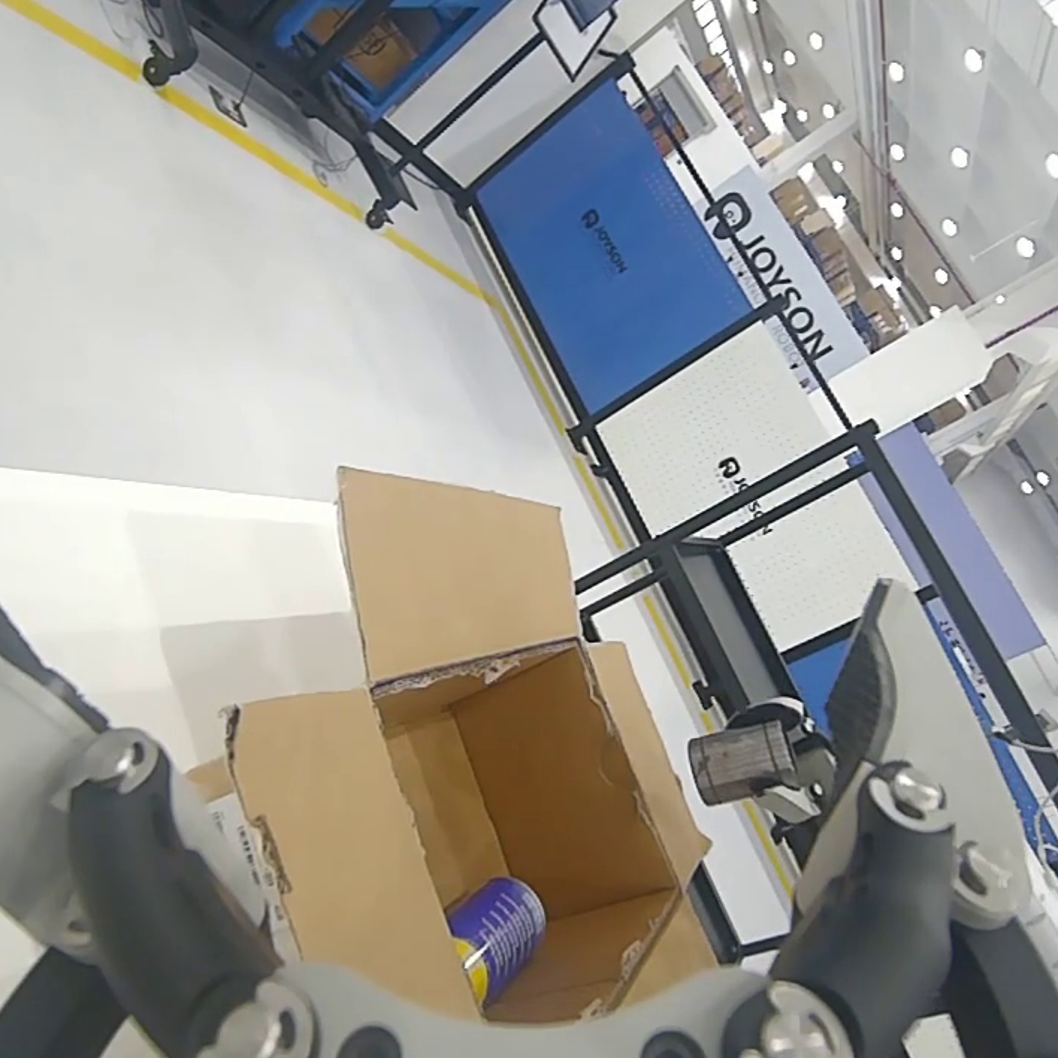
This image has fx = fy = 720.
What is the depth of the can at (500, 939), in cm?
49.9
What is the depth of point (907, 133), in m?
5.072
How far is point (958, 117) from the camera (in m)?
4.582
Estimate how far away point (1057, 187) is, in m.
4.285
